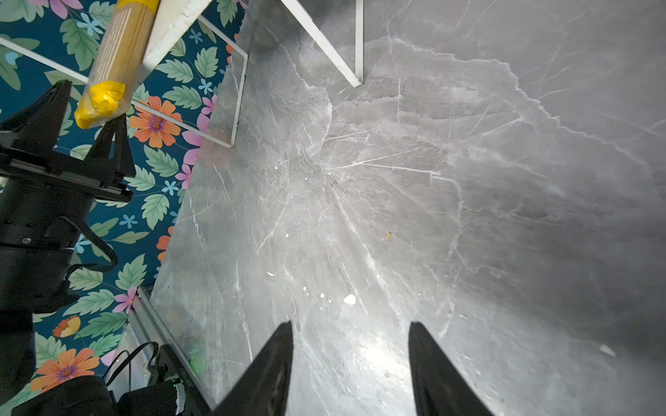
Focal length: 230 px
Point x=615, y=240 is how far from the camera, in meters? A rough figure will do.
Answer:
0.14 m.
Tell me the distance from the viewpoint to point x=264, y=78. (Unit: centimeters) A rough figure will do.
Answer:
44 cm.
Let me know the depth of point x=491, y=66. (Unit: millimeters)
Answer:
206 mm.
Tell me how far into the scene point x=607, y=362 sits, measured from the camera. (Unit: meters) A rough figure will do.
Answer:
0.13 m.
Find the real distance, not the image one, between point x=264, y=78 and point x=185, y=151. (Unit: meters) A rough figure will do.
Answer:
0.31 m.
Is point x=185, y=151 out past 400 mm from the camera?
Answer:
Yes.
